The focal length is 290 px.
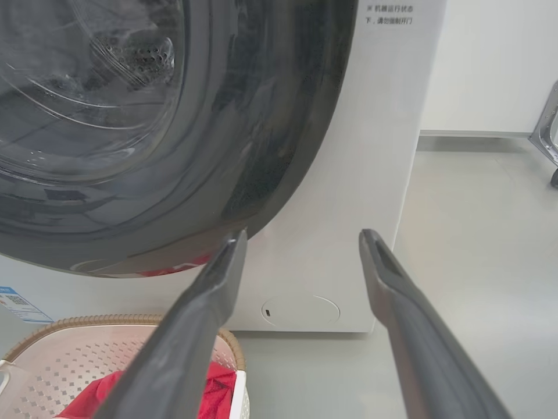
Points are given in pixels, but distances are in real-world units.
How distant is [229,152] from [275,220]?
9.3 cm

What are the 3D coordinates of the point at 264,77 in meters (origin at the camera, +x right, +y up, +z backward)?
(-0.009, 0.088, -0.200)

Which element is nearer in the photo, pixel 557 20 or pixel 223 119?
pixel 223 119

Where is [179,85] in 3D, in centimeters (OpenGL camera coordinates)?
(-7.4, 9.3, -23.2)

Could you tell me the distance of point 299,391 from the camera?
0.391m

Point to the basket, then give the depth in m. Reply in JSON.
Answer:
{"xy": [114, 319], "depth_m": 0.371}

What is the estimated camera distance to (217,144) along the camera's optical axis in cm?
23.7

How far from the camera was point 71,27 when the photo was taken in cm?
24.7

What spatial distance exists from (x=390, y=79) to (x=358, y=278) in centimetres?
23.4

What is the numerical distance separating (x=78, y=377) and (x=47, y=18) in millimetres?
417

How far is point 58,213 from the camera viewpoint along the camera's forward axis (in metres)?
0.291

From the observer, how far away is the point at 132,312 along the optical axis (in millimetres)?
432

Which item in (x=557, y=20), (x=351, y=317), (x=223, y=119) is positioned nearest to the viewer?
(x=223, y=119)

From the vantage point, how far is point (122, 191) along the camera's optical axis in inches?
10.83

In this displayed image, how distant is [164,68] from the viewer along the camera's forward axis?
250 mm

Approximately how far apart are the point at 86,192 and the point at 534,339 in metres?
0.629

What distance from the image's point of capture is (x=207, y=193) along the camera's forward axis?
25.9 cm

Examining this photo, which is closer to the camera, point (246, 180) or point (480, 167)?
point (246, 180)
